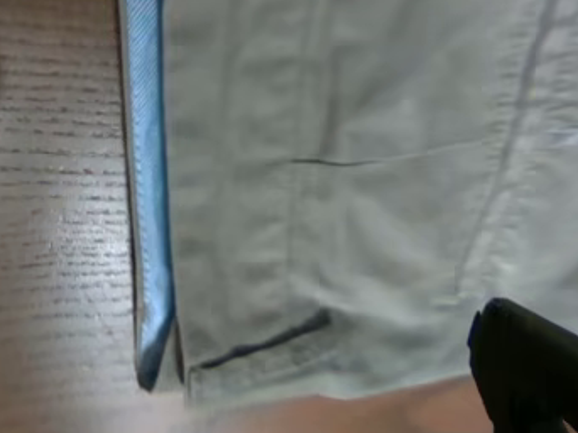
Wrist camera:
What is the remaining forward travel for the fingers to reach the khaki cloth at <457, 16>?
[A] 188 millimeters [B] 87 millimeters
B
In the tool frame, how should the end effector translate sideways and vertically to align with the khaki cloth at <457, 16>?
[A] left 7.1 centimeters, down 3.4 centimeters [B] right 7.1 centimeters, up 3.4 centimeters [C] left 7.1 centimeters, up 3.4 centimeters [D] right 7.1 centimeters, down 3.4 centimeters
B
